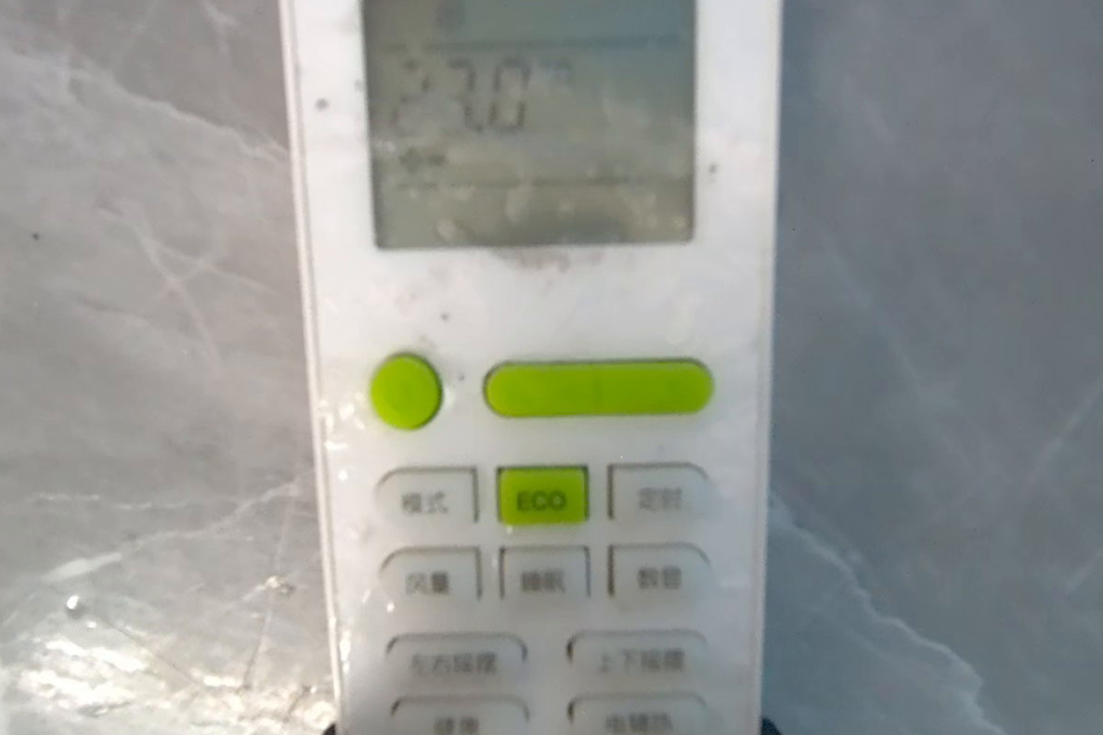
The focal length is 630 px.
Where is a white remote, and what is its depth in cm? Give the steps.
Position in the image: (529, 12)
Opposite edges: (314, 416), (769, 416)
Span in pixels = 769 - 314 = 455 px
Physical span ≈ 5.3 cm
Depth = focal length × physical span / span in pixels = 630 × 5.3 / 455 = 7.3 cm
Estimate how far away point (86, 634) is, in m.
0.096
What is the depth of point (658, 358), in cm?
7.2
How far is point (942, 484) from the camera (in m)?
0.093
